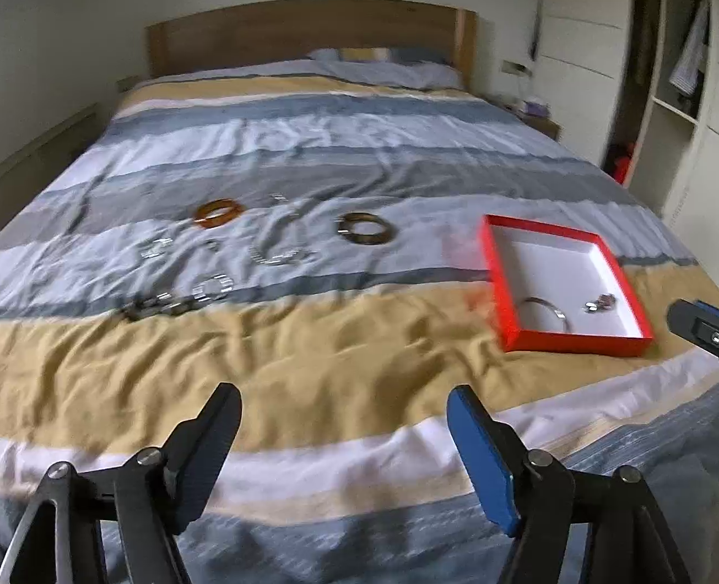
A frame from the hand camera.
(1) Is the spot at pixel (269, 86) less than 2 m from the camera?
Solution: yep
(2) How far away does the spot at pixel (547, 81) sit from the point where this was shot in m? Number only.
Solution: 1.577
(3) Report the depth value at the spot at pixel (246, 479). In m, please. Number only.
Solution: 0.208
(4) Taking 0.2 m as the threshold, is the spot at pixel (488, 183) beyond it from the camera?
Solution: yep
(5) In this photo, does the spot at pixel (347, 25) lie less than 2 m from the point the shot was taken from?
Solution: yep
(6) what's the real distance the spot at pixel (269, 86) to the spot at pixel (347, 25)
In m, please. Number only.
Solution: 0.657
